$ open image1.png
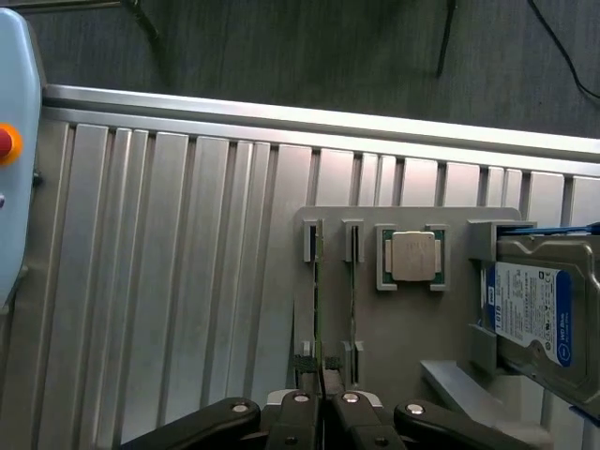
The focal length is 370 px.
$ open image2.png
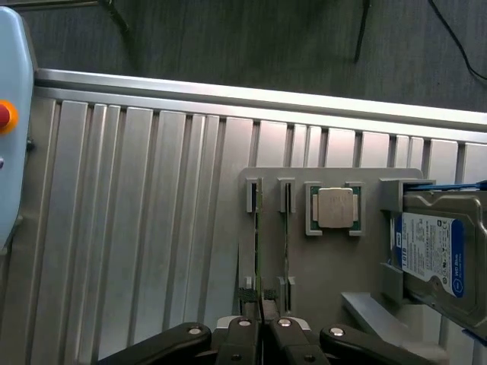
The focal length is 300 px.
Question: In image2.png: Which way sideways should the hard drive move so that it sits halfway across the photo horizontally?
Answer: Left

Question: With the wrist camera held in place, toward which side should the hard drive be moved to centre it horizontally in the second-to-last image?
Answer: Left

